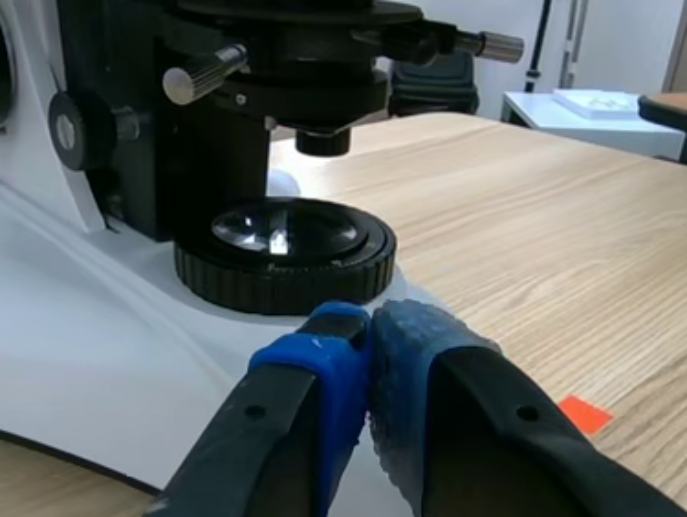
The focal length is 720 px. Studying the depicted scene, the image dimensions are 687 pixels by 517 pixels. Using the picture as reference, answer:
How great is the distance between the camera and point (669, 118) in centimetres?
89.1

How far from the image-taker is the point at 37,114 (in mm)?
233

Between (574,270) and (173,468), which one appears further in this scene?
(574,270)

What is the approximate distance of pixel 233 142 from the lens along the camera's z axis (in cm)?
22.2

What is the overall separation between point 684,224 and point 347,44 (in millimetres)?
405

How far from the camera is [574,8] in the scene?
8.192 feet

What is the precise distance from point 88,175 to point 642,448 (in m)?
0.221

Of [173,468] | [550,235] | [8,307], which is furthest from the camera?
[550,235]

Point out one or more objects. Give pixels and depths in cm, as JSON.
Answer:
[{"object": "round illuminator lens", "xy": [286, 248], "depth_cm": 19.6}]

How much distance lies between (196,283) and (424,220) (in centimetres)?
30.9

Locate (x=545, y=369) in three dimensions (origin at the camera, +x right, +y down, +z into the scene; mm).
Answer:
(88, 49, 318)

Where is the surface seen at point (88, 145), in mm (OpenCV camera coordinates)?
(-72, -31, 204)

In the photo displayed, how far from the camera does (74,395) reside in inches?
8.08

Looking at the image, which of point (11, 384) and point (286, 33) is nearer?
point (286, 33)

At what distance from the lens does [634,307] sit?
0.383m

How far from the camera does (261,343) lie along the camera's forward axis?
18.0cm

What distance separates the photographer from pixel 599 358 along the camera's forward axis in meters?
0.330

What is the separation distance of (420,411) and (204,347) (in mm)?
79
